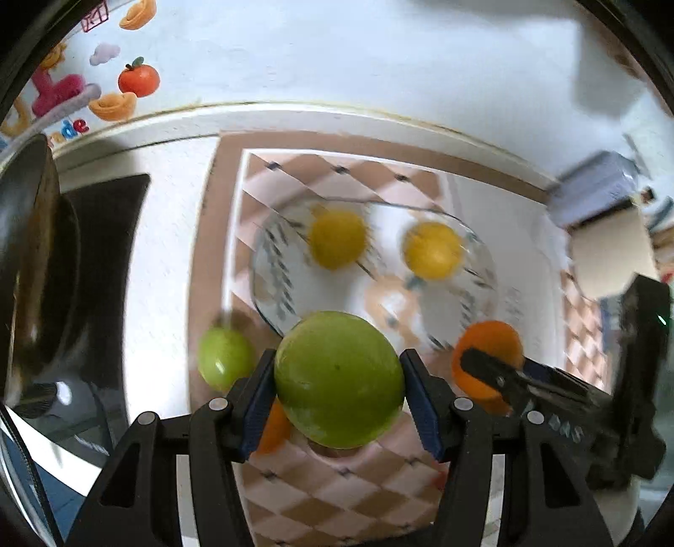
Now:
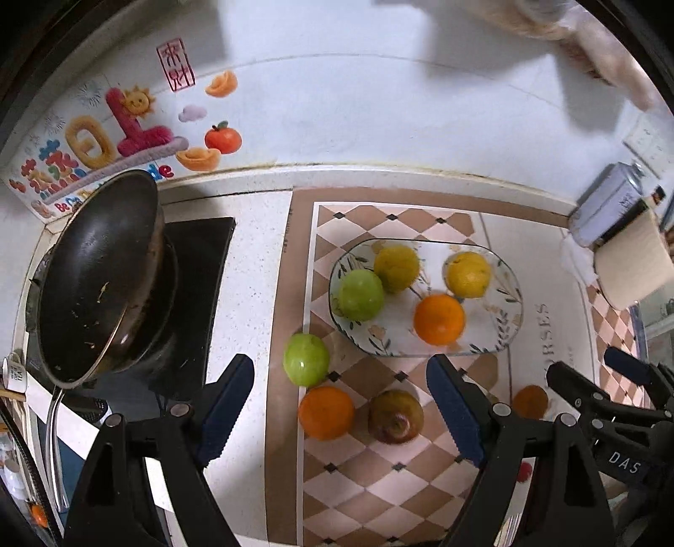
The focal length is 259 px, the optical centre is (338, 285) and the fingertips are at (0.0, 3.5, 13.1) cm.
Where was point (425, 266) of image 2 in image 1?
[378, 236]
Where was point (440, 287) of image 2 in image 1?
[396, 262]
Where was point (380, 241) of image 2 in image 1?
[322, 201]
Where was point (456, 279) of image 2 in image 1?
[418, 256]
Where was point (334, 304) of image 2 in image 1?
[258, 283]
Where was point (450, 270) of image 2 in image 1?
[410, 244]
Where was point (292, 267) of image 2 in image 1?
[211, 234]
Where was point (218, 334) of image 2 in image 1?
[130, 324]
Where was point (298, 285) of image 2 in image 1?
[217, 258]
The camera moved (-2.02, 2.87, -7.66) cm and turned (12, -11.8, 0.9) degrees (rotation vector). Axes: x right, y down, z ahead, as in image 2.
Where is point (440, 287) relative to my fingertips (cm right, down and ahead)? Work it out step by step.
In image 1: (396, 262)
Lens distortion: small
With the camera's turn undone = (396, 262) rotated by (-12, 11.8, -0.9) degrees = (456, 316)
Shift in y = 316 - 287 = 29 px
Pixels from centre = 316 - 285 = 31 px
Depth = (focal length × move down - pixels from centre × move ahead) / shift = (259 × 2.87 - 31 × (-7.66)) / 29 = (743.33 - (-237.46)) / 29 = 980.79 / 29 = 33.8 cm
Right of the camera ≈ 14.1 cm
Down from the camera ≈ 0.2 cm
Offset = (right, down, depth) - fingertips = (14.1, 0.2, 33.8) - (0.0, 3.5, 13.1) = (14.1, -3.3, 20.7) cm
Would the fingertips close on that exact spot? no
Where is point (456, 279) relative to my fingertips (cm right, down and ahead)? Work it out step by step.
In image 1: (418, 256)
Lens distortion: small
With the camera's turn undone = (418, 256) rotated by (-12, 11.8, -0.9) degrees = (481, 309)
Shift in y = 309 - 279 = 30 px
Pixels from centre = 309 - 285 = 24 px
Depth = (focal length × move down - pixels from centre × move ahead) / shift = (259 × 2.87 - 24 × (-7.66)) / 30 = (743.33 - (-183.84)) / 30 = 927.17 / 30 = 30.9 cm
Right of the camera ≈ 15.2 cm
Down from the camera ≈ -0.8 cm
Offset = (right, down, depth) - fingertips = (15.2, -0.8, 30.9) - (0.0, 3.5, 13.1) = (15.2, -4.3, 17.8) cm
Would the fingertips close on that exact spot? no
